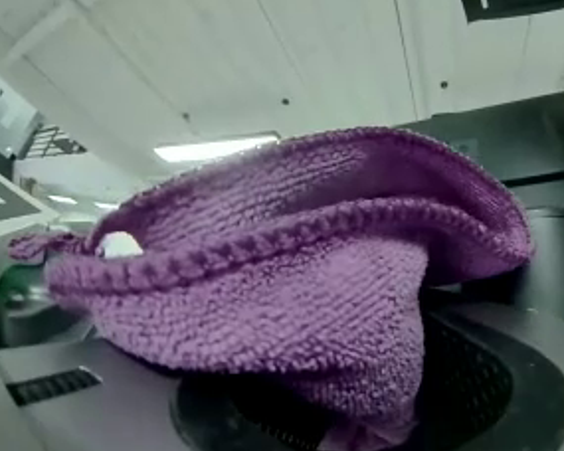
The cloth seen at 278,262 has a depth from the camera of 0.07 m.
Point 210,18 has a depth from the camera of 1.55 m.
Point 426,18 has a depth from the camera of 1.15 m.
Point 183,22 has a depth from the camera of 1.62 m.
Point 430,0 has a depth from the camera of 1.05 m.
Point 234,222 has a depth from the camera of 0.07 m.
